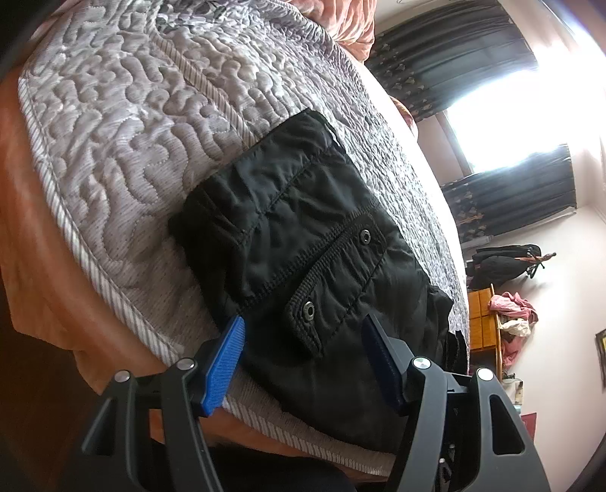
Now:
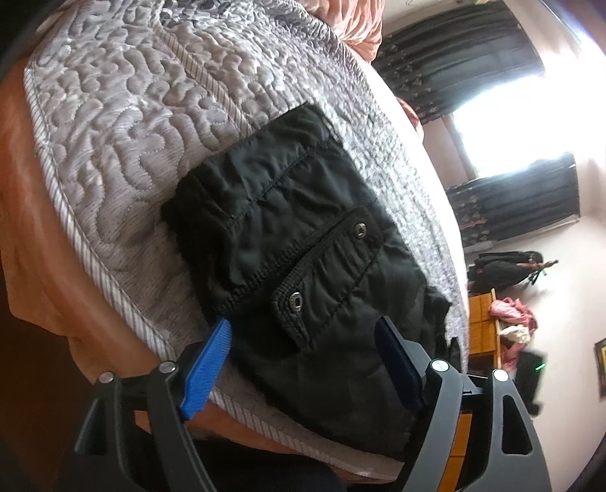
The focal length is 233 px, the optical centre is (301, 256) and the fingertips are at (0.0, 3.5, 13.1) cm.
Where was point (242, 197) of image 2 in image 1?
[252, 211]
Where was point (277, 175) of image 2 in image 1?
[283, 186]
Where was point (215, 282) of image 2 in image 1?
[227, 295]
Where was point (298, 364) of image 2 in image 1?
[311, 371]
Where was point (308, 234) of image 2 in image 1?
[315, 243]
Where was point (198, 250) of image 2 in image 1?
[208, 264]
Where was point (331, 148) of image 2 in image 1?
[334, 155]
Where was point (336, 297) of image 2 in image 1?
[345, 303]
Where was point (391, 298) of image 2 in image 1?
[395, 300]
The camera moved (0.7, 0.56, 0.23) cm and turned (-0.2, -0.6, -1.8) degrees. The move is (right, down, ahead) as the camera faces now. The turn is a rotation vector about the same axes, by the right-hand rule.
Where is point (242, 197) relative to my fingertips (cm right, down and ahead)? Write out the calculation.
In image 1: (252, 211)
Lens distortion: small
With the camera's turn undone = (252, 211) rotated by (0.2, 0.6, 1.8) degrees = (256, 209)
Shift in x = 256 - 242 = 14 px
Pixels from centre = 256 - 301 = -45 px
Depth = (focal length × move right - pixels from centre × move ahead) / shift = (233 × 0.7 - (-45) × 0.23) / 14 = (163.1 - (-10.35)) / 14 = 173.45 / 14 = 12.4 cm
Right of the camera ≈ -3.3 cm
Down from the camera ≈ -3.3 cm
Offset = (right, down, depth) - fingertips = (-3.3, -3.3, 12.4) - (0.0, 3.5, 13.1) = (-3.3, -6.8, -0.7) cm
Would closing now pinch that exact spot? no
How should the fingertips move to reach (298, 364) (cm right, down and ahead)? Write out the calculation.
In image 1: (311, 371)
Lens distortion: too large to triangulate
Depth by eye ≈ 13.4 cm
Right of the camera ≈ -0.2 cm
Down from the camera ≈ 6.7 cm
Offset = (right, down, depth) - fingertips = (-0.2, 6.7, 13.4) - (0.0, 3.5, 13.1) = (-0.2, 3.2, 0.3) cm
Would closing now pinch that exact spot? no
